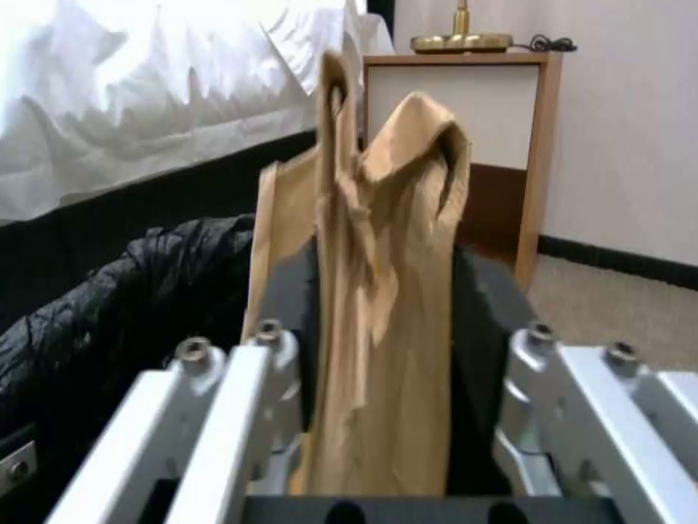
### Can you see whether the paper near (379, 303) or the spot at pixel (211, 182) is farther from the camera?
spot at pixel (211, 182)

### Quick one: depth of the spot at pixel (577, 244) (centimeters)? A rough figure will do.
105

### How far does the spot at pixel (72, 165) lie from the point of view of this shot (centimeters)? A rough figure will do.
41

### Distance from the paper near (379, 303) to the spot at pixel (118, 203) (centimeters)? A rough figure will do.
52

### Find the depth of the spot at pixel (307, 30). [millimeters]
656

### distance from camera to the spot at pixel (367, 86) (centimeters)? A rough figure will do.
85

